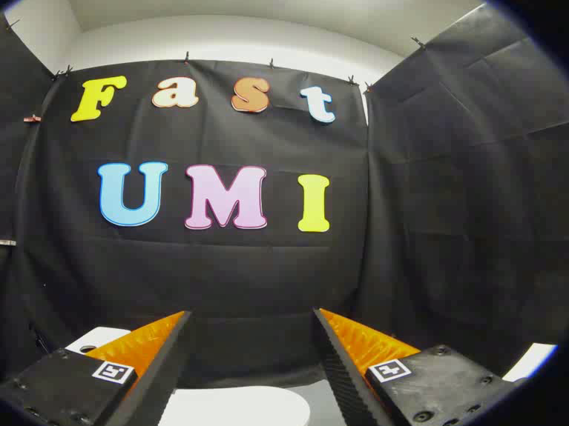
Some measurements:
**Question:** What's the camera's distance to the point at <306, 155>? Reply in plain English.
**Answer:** That's 116.3 centimetres.

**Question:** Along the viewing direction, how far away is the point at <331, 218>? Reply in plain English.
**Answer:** Depth: 115.7 centimetres.

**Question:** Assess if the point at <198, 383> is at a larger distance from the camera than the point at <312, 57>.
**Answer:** no

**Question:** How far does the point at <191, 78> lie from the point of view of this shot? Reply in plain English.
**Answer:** About 102.5 centimetres.

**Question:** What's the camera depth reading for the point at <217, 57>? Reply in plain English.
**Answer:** 110.1 centimetres or so.

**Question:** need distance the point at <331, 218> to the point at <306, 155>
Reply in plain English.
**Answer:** About 37.2 centimetres apart.

